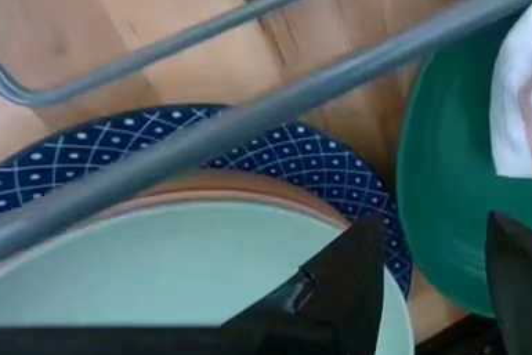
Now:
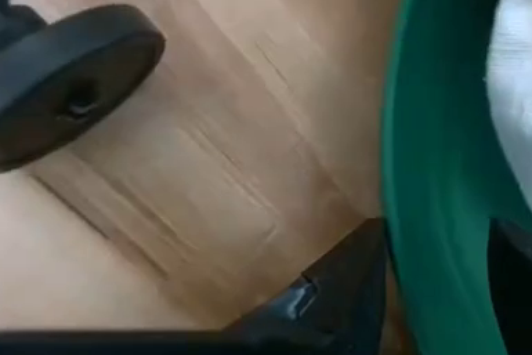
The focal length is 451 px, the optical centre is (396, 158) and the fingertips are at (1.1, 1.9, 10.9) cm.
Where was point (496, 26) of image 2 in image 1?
[524, 16]
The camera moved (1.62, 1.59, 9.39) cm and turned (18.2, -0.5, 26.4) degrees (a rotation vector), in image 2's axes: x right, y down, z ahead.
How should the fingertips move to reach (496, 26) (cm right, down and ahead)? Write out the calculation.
In image 1: (524, 16)
Lens distortion: small
Corrected for the turn = (524, 16) rotated by (-18.2, 0.5, -26.4) degrees = (479, 119)
Parallax in y = 119 - 26 = 93 px
Pixels from centre = 119 - 158 = -39 px
Depth = (focal length * move down - pixels from centre * move ahead) / parallax = (451 * 1.59 - (-39) * 9.39) / 93 = (717.09 - (-366.21)) / 93 = 1083.3 / 93 = 11.6 cm
Right of the camera = (x - centre x) * depth / focal length = (496 - 396) * 11.6 / 451 = 2.6 cm
Down from the camera = (y - centre y) * depth / focal length = (26 - 158) * 11.6 / 451 = -3.4 cm
Offset = (right, down, depth) - fingertips = (2.6, -3.4, 11.6) - (1.1, 1.9, 10.9) = (1.5, -5.3, 0.7) cm
Between the fingers? no
